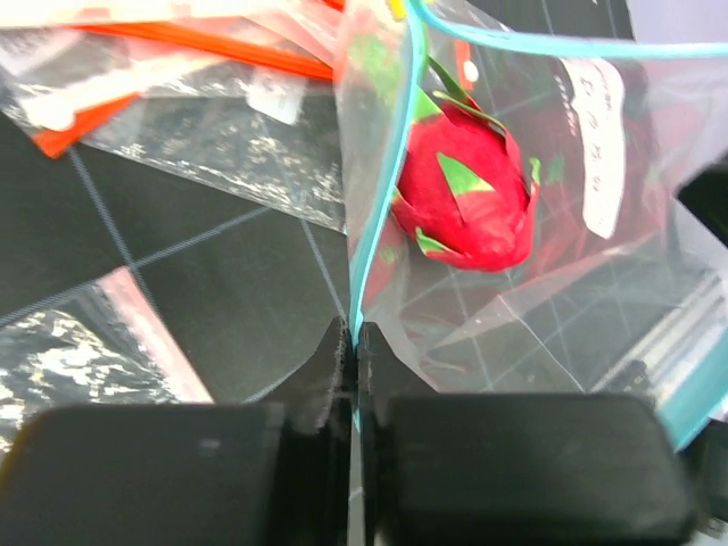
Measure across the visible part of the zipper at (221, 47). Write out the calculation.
True span: about 13.2 cm
Endpoints: (111, 24), (331, 70)
Apparent span = sqrt((331 - 111)^2 + (70 - 24)^2) = 225 px
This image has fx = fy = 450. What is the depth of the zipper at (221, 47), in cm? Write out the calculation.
Distance from the camera = focal length * true span / apparent span = 450 * 13.2 / 225 = 26.4 cm
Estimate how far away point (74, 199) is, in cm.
24.1
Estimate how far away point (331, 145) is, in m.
0.312
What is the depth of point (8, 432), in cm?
22.8
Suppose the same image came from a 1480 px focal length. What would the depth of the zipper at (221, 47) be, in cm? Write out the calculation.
Distance from the camera = focal length * true span / apparent span = 1480 * 13.2 / 225 = 86.8 cm
